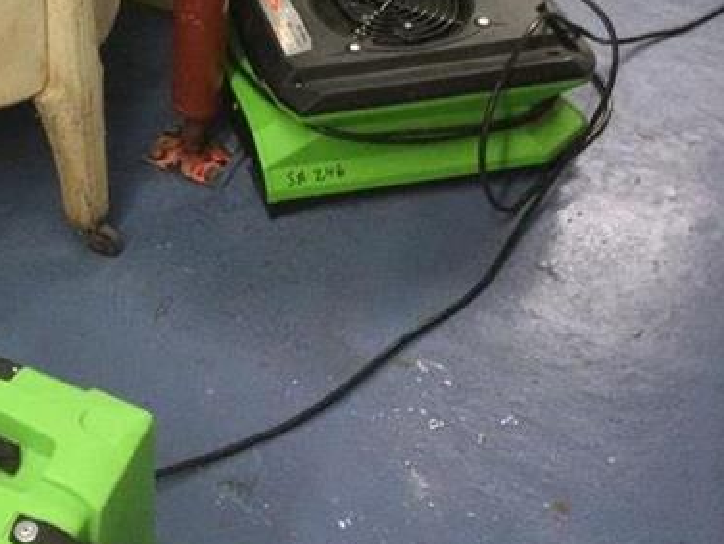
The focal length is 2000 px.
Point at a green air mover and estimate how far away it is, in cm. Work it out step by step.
Location: (394, 58)
Edge pixels: (233, 50), (594, 66)
Span in the image = √((594 − 233)² + (66 − 50)²) = 361 px
Real span ≈ 48.5 cm
Distance = focal length × real span ÷ span in the image = 2000 × 48.5 ÷ 361 = 268.7 cm
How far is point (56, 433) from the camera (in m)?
1.851
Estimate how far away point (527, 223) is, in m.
2.697
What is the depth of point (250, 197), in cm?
276.9
